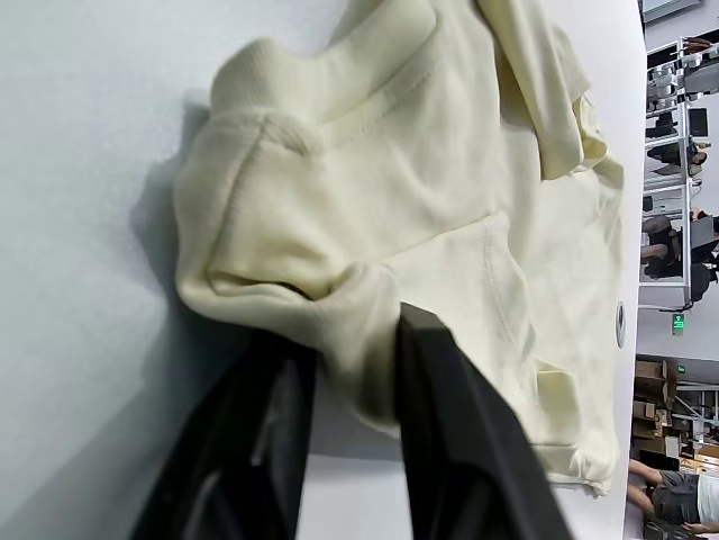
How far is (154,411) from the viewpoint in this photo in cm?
6.9

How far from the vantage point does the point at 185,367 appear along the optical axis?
0.231ft

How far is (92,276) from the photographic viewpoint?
2.43 inches

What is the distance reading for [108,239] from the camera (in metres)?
0.063

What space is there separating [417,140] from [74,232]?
91mm

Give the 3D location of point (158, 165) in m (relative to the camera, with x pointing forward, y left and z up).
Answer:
(0.067, 0.039, 0.024)

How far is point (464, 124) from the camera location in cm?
12.2

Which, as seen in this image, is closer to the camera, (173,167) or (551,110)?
(173,167)

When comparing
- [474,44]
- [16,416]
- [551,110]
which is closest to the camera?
[16,416]

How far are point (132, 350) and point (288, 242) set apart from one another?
0.036m

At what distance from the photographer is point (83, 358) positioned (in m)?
0.062

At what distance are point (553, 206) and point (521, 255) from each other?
0.180 feet

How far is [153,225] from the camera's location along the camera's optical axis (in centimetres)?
6.6

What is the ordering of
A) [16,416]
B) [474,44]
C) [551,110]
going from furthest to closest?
1. [551,110]
2. [474,44]
3. [16,416]

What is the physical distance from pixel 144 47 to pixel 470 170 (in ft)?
0.346

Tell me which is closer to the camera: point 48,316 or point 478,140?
point 48,316

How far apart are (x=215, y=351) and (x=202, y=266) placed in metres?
0.019

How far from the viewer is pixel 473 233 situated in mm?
136

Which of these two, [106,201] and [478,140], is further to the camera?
[478,140]

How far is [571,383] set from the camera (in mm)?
193

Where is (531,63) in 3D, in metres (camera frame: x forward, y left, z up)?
(0.155, -0.079, 0.103)

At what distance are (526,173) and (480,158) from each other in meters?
0.048

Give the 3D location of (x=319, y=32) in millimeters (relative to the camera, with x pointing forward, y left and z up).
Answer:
(94, 11, 71)
